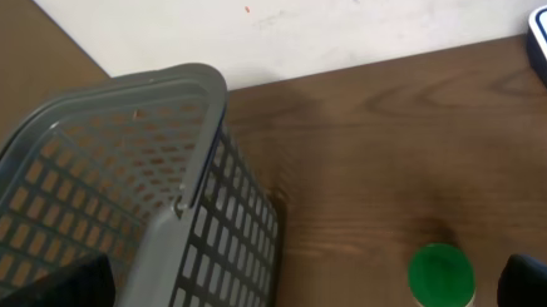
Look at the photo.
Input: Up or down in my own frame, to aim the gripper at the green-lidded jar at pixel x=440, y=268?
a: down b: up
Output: a
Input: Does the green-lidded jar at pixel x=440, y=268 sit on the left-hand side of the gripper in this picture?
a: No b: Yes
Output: a
